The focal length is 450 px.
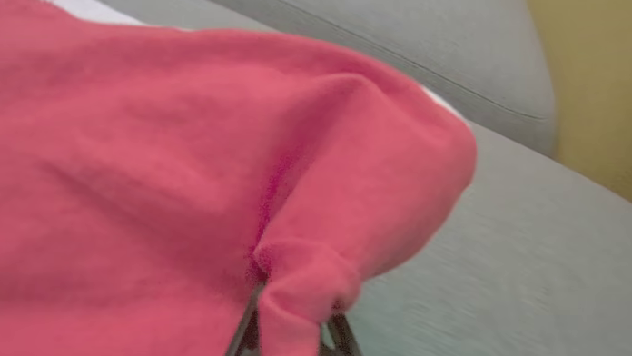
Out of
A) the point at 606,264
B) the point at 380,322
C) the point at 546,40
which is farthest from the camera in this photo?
the point at 546,40

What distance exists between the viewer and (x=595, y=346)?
192 mm

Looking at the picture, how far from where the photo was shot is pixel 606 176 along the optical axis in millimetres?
463

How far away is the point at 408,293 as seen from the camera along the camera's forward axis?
16.8 cm

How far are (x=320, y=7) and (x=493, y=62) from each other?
0.621ft

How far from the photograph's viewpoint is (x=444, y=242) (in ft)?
0.656

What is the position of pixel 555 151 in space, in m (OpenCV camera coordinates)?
(0.264, -0.028, 0.523)

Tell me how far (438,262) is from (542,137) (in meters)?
0.365

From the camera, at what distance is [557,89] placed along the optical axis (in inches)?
22.65

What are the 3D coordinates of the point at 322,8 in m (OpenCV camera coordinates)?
(0.005, -0.154, 0.447)

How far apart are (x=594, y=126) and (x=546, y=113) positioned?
49 mm

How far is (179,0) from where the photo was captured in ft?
0.946

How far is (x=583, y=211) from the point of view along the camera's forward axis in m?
0.294

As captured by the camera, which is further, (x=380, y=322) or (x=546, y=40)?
(x=546, y=40)

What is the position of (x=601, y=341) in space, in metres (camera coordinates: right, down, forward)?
(0.127, 0.073, 0.196)

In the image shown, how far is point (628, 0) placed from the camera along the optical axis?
53.9 centimetres

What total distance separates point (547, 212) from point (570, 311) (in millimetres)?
77

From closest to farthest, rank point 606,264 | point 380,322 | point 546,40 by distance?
point 380,322
point 606,264
point 546,40

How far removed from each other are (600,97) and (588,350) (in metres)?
0.393

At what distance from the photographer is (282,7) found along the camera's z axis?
441mm

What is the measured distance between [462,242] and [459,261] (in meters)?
0.013
